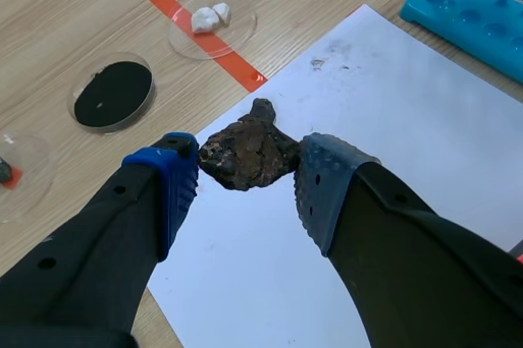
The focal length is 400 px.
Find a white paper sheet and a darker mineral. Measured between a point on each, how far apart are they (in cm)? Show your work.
White paper sheet: pixel (258, 308), depth ~ 26.7 cm
Darker mineral: pixel (250, 154), depth ~ 14.4 cm
Offset in the image plane ~ 10.7 cm
Depth offset = 26.7 - 14.4 = 12.3 cm
Distance = sqrt(offset in the image plane**2 + depth offset**2) = sqrt(10.7**2 + 12.3**2) = 16.3 cm
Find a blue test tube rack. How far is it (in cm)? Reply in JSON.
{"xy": [480, 18], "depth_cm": 31.5}
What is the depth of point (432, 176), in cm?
28.1
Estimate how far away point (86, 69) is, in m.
0.41
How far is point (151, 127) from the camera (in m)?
0.36
